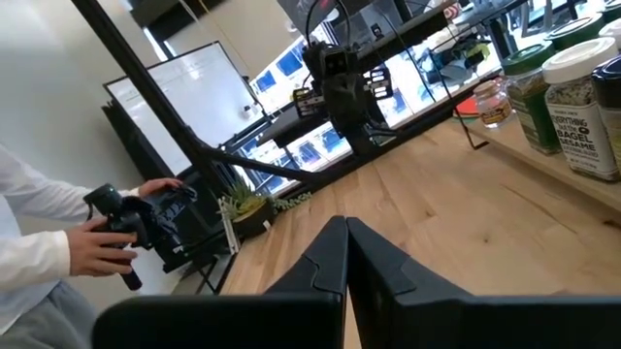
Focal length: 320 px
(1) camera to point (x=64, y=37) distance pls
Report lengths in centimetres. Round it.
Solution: About 239 centimetres
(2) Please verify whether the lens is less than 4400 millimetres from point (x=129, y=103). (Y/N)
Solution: Y
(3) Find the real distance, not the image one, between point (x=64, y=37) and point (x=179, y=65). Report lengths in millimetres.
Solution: About 816 millimetres
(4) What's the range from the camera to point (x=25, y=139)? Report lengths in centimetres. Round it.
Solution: About 194 centimetres
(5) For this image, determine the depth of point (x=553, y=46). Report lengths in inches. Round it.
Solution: About 12 inches
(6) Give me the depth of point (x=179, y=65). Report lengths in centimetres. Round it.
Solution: About 271 centimetres
